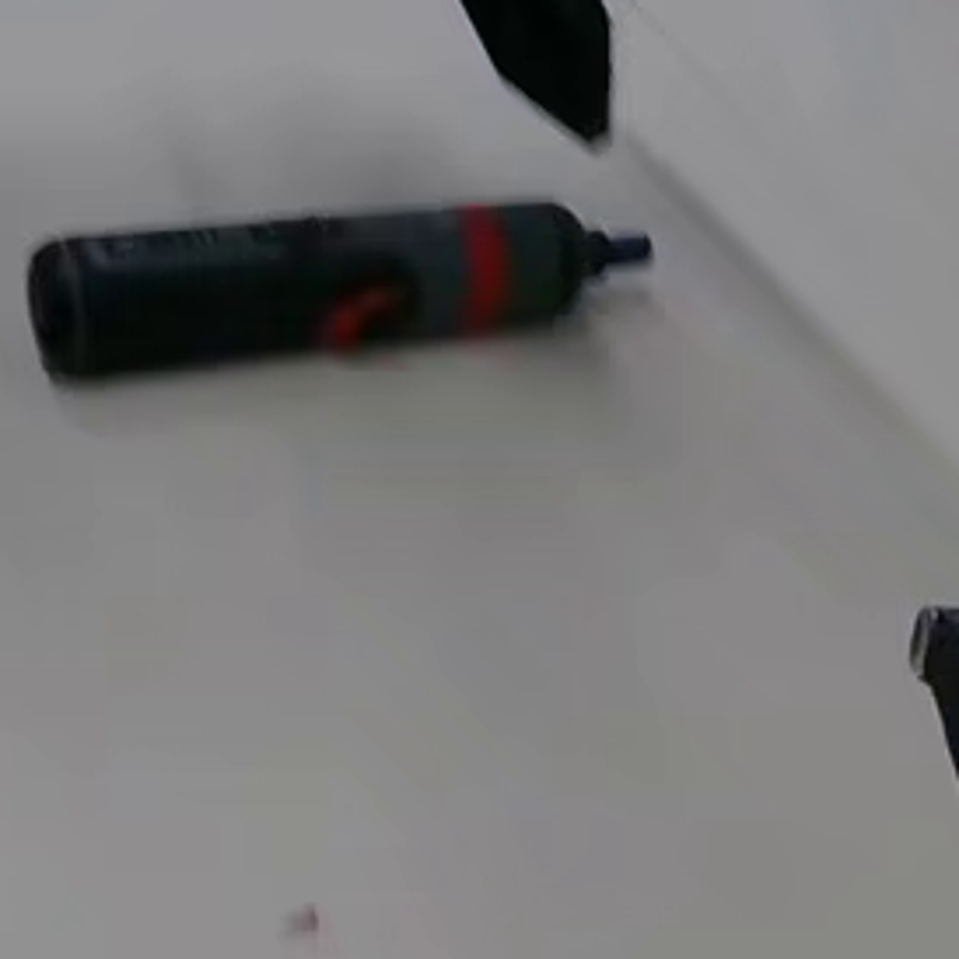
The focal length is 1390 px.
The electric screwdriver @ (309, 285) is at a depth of 35.1 cm.
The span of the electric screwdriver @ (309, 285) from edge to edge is 3.4 cm.
